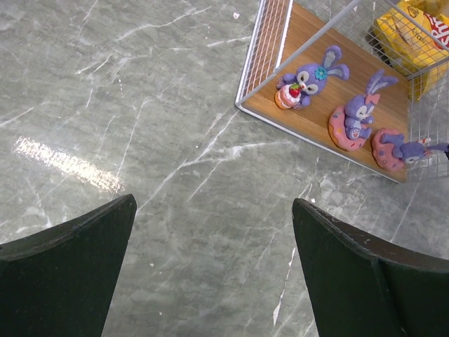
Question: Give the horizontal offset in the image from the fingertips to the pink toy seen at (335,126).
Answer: 147mm to the right

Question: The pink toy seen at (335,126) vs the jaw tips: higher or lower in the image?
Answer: higher

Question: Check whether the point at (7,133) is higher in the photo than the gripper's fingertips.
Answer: yes

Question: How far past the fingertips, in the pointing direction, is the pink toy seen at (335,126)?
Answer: 186mm

